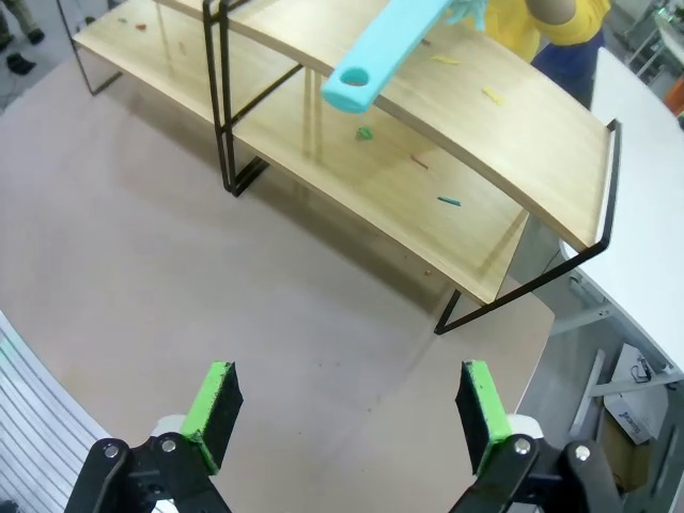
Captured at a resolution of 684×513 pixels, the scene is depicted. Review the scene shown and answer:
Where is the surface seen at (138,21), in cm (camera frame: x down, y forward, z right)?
(-42.8, 51.4, -35.8)

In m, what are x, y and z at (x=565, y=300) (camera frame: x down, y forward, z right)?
(0.171, 1.620, 1.074)

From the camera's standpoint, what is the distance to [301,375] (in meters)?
0.533

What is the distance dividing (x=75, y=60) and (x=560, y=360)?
6.713 feet

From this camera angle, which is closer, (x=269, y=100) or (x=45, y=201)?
(x=269, y=100)

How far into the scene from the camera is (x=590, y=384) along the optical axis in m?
1.472

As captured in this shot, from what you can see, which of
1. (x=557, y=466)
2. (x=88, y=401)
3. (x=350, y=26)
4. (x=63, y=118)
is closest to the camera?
(x=557, y=466)

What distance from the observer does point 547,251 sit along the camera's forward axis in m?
1.674

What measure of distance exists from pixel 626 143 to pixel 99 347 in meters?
1.378

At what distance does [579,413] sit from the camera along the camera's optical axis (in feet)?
4.705

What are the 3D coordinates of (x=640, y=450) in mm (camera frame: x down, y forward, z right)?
(979, 1410, 1579)

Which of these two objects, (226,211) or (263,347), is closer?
(263,347)

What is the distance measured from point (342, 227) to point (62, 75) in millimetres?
736

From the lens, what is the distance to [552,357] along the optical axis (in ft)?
4.962

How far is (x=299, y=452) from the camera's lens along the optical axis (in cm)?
49.4

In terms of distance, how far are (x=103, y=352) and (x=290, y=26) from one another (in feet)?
1.637

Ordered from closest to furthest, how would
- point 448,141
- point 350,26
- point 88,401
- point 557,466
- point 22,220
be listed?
point 557,466, point 448,141, point 350,26, point 88,401, point 22,220

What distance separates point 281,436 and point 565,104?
0.554 meters

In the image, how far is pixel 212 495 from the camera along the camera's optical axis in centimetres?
7.1

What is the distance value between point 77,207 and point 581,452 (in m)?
0.715

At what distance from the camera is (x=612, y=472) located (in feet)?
4.427

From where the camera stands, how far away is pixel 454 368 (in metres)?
0.577

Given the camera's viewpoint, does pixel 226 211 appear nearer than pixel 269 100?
No
